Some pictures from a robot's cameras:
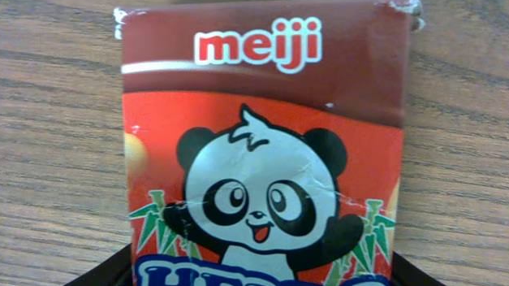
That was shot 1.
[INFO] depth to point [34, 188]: 106 mm
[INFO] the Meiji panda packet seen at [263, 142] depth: 54 mm
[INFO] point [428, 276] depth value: 57 mm
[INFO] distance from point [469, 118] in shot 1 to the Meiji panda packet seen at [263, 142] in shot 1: 88 mm
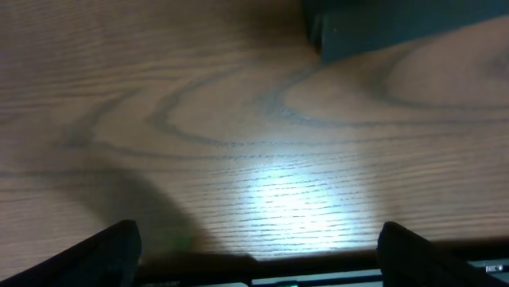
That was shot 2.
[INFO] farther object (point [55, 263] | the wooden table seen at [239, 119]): the wooden table seen at [239, 119]
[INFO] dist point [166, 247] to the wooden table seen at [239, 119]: 165 mm
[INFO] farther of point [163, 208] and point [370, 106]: point [163, 208]
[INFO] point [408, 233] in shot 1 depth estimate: 98 mm
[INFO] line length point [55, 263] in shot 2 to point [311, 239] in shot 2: 233 mm
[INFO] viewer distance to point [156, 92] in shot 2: 253 mm
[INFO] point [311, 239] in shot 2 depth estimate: 261 mm
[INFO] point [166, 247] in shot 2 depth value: 285 mm
